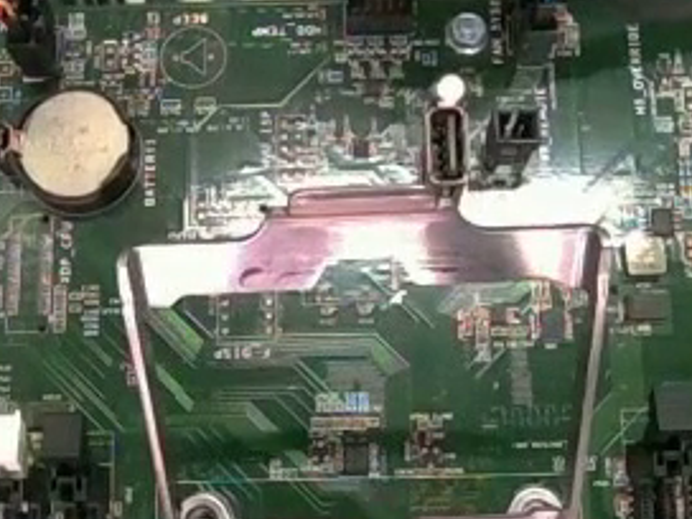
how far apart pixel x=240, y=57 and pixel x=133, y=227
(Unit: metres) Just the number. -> 0.038
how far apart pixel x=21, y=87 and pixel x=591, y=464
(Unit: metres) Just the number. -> 0.122
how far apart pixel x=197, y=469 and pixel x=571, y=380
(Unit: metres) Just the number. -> 0.065
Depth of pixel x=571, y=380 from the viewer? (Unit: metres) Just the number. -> 0.172
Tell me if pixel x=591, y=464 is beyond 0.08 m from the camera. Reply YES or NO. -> YES
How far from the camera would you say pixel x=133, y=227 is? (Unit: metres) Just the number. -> 0.181
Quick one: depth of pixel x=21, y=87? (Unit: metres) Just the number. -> 0.189
